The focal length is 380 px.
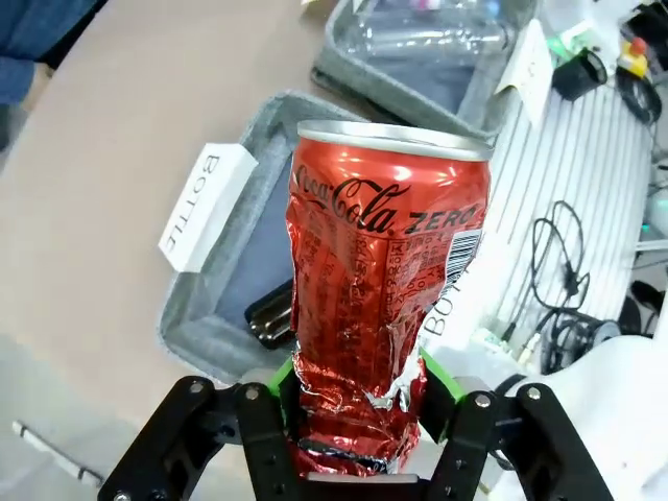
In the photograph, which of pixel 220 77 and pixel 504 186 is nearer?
pixel 220 77

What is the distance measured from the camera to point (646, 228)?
2.144 feet

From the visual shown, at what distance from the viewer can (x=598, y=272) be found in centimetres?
64.0

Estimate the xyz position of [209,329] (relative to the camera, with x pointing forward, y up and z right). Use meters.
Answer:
(0.401, -0.081, -0.139)

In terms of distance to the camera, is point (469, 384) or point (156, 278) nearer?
point (469, 384)

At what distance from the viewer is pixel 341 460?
109mm

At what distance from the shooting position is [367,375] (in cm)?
10.5

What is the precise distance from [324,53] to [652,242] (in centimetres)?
76.3

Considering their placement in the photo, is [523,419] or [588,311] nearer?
[523,419]

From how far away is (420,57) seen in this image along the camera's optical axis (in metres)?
0.441

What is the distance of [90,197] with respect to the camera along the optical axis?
0.406 m

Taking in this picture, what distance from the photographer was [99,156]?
0.408 m

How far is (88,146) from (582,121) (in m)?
0.887

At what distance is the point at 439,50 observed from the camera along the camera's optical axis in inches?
17.39

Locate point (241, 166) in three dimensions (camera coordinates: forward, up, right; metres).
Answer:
(0.350, 0.086, -0.089)

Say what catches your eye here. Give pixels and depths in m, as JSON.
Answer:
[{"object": "BOTTLE basket", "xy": [184, 325], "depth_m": 0.375}]

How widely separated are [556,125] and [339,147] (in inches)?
29.11

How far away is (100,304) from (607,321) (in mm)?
859
